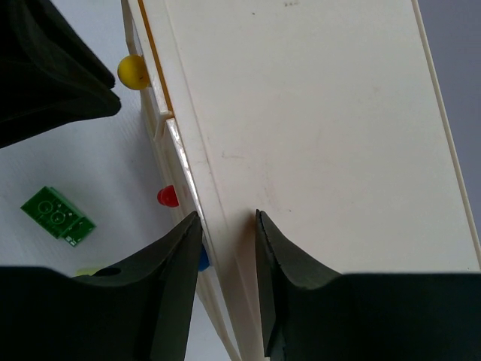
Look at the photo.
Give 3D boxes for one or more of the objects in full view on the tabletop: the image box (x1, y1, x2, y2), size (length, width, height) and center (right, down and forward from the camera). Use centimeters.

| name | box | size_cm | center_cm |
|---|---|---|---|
| light green object | [21, 187, 95, 247] | [6.3, 3.6, 3.1] | [-19.1, 3.8, 31.4] |

